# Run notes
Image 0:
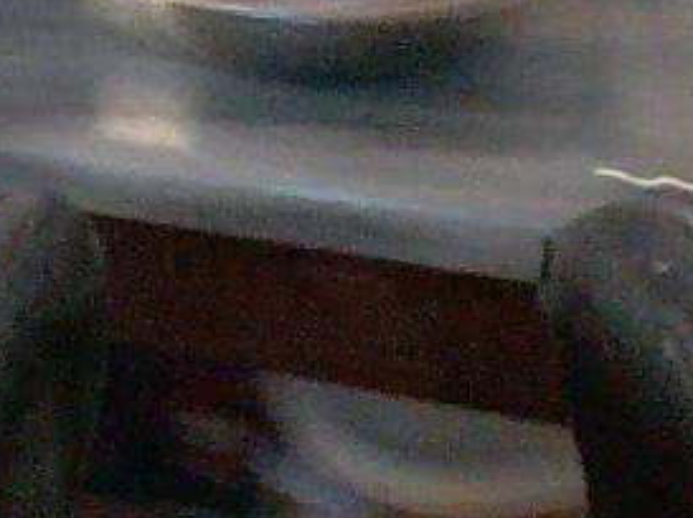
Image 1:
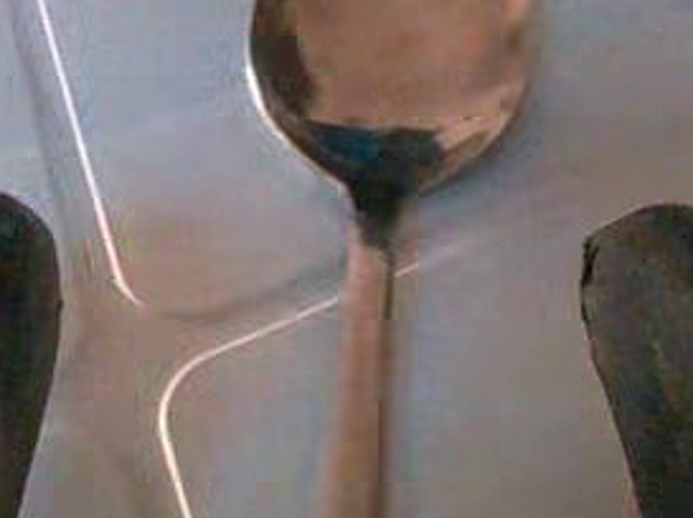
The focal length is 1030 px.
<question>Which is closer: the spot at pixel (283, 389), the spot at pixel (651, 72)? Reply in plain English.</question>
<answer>The spot at pixel (283, 389) is nearer.</answer>
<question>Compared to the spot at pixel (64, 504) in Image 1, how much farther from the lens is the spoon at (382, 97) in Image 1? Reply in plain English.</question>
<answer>It's 1.1 inches farther away.</answer>
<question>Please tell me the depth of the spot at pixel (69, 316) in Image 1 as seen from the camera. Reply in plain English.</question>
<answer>Roughly 4.7 inches.</answer>
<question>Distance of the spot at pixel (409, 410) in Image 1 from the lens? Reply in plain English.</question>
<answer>4.5 inches or so.</answer>
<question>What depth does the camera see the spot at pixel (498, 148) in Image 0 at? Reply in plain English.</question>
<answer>It's roughly 9.3 inches from the lens.</answer>
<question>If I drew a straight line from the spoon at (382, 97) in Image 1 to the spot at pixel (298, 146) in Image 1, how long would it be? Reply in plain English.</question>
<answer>Roughly 0.5 inches.</answer>
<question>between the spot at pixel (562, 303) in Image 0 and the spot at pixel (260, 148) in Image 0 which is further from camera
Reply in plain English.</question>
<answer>I think the spot at pixel (260, 148) in Image 0.</answer>
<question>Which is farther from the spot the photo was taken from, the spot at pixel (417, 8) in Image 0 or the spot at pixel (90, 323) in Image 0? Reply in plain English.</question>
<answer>The spot at pixel (417, 8) in Image 0 is further.</answer>
